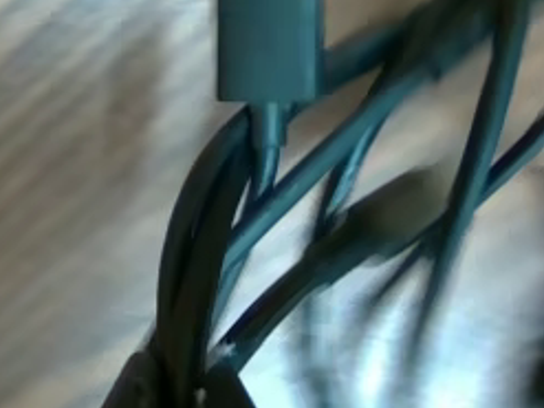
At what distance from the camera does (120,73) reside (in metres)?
0.204

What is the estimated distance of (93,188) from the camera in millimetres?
210

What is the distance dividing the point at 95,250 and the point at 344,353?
90 millimetres

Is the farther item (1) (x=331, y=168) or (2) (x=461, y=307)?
(2) (x=461, y=307)

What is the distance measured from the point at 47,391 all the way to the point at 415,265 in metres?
0.125

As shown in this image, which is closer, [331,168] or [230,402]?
[230,402]

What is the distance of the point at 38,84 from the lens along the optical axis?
0.198m

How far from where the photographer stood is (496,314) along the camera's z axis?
0.847 feet

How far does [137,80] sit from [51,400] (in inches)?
4.03

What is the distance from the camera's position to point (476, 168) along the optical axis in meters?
0.240

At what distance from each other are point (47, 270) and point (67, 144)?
0.127ft

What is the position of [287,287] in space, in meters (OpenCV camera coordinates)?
(0.004, 0.026, 0.234)

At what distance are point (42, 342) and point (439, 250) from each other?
0.430 ft

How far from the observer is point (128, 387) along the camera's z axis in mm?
83

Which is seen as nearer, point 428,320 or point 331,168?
point 331,168

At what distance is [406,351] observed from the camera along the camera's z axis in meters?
0.252

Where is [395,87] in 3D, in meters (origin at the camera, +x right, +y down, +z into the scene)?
(0.038, -0.037, 0.227)

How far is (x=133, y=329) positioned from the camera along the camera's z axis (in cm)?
22.3

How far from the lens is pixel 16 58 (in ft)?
0.640

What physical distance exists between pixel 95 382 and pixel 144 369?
146 mm

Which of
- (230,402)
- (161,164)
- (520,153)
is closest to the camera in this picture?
(230,402)

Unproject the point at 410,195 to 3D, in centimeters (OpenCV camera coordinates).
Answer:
(4.4, -0.3, 23.8)

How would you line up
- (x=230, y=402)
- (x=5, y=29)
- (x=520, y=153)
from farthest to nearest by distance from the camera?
(x=520, y=153), (x=5, y=29), (x=230, y=402)
